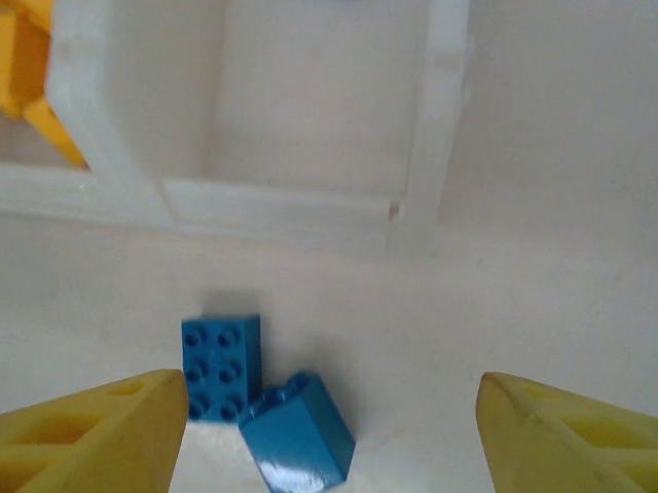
fingertip distance (the small blue plastic brick near 300,442)	8.2 centimeters
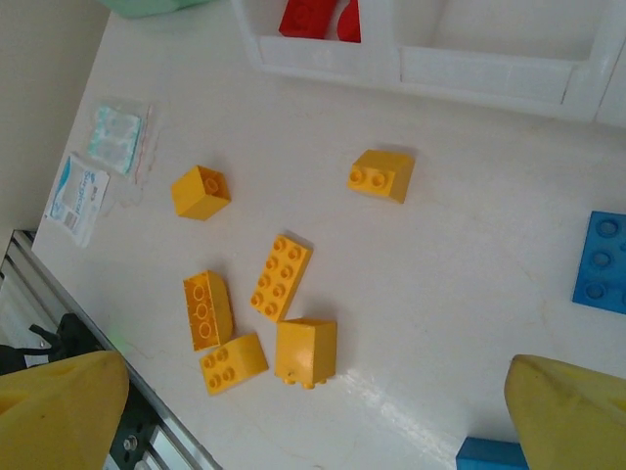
fingertip distance (the small yellow plastic brick near 381,173)	16.9 centimeters
